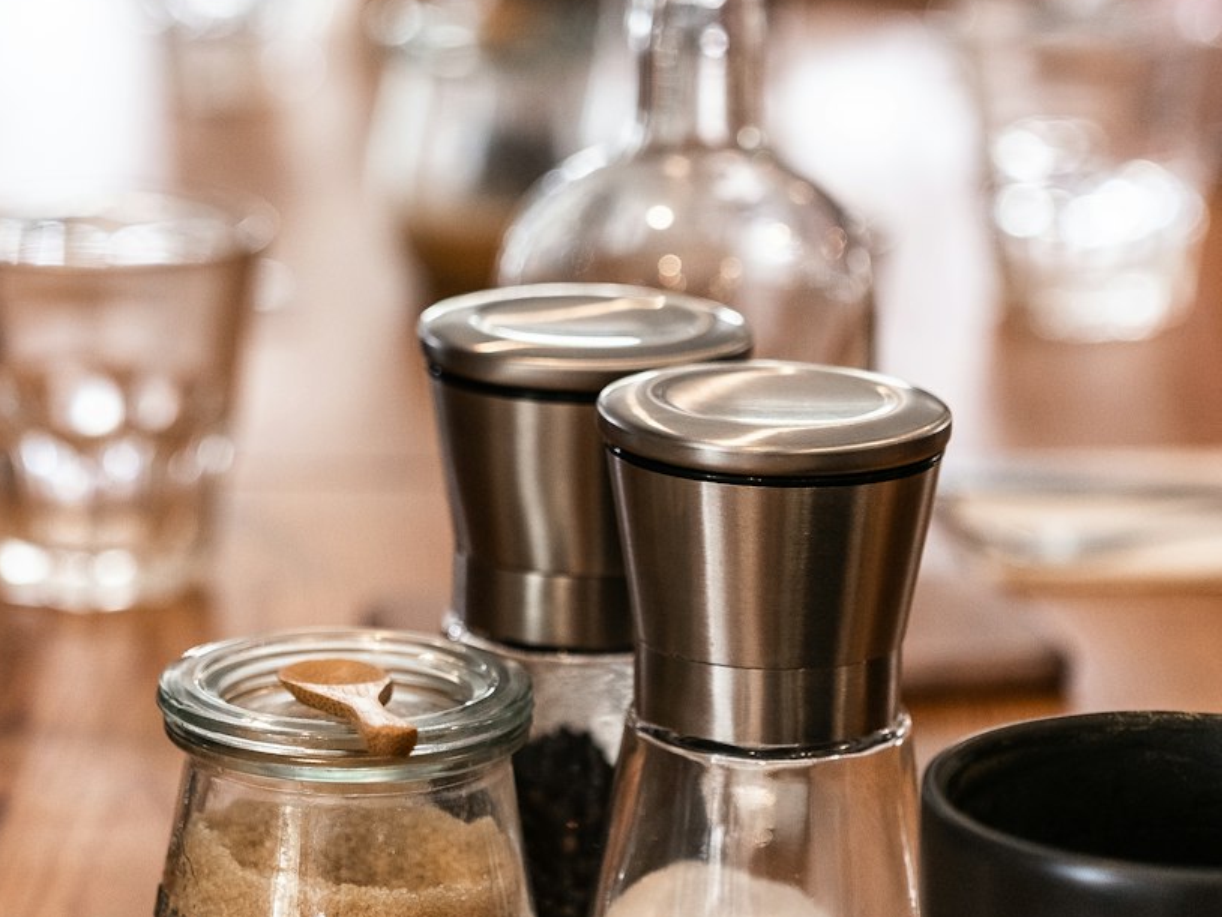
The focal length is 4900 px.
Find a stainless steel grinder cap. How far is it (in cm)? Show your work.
Position in the image: (772, 547)
Opposite edges: (763, 745), (772, 362)
Size in the image = sqrt((772 - 763)^2 + (745 - 362)^2) = 383 px
Real size ≈ 6.5 cm
Depth = focal length * real size / size in the image = 4900 * 6.5 / 383 = 83.2 cm
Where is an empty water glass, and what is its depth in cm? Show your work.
Position in the image: (99, 386)
Opposite edges: (81, 607), (117, 201)
Size in the image = sqrt((117 - 81)^2 + (607 - 201)^2) = 408 px
Real size ≈ 9.9 cm
Depth = focal length * real size / size in the image = 4900 * 9.9 / 408 = 118.9 cm
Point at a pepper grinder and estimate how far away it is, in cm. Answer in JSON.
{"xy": [761, 754], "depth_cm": 84.4}
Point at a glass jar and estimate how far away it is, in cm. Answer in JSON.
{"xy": [343, 895], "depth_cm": 84.3}
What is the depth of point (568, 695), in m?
0.910
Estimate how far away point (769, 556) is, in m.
0.820
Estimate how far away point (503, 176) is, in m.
1.478
